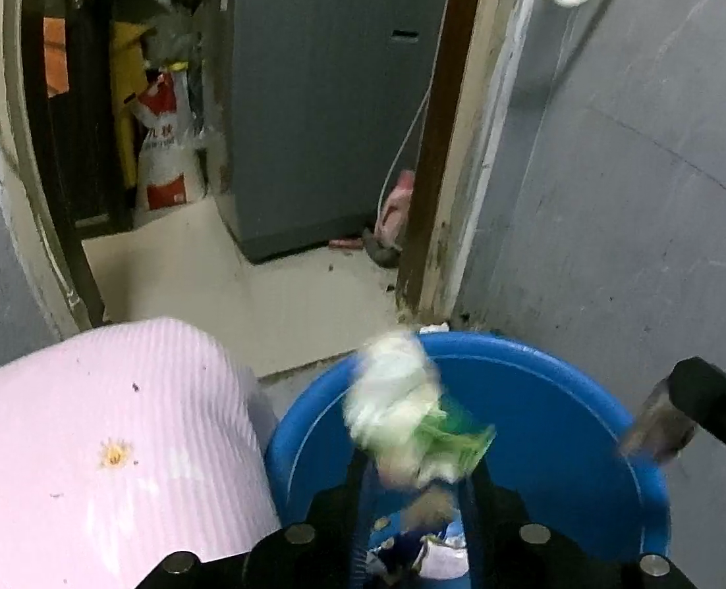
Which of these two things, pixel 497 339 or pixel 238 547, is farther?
pixel 497 339

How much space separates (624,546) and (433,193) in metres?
0.680

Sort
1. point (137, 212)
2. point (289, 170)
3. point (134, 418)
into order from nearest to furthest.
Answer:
point (134, 418)
point (289, 170)
point (137, 212)

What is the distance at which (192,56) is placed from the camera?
1.141 m

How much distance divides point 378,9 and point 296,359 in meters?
0.810

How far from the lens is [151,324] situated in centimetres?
19.7

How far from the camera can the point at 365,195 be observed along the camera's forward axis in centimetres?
106.6

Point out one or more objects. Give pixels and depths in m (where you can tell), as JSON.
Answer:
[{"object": "blue plastic basin", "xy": [543, 371], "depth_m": 0.293}, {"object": "grey wall", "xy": [707, 174], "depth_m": 0.374}, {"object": "pink cloth-covered table", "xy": [49, 470]}, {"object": "grey appliance", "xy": [332, 75], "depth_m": 0.822}]

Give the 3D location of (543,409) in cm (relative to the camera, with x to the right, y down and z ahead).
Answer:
(14.7, 9.2, 29.7)

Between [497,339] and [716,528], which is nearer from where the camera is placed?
[497,339]

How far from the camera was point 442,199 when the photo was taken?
744 millimetres

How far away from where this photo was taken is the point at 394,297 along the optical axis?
3.299ft

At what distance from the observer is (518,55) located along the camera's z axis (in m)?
0.540

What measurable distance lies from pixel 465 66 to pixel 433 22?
37.4cm

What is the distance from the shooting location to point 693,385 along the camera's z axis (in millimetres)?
93

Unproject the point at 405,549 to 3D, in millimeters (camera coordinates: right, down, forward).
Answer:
(41, 284, 385)

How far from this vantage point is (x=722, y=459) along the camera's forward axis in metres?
0.384

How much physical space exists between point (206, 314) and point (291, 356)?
0.836 ft
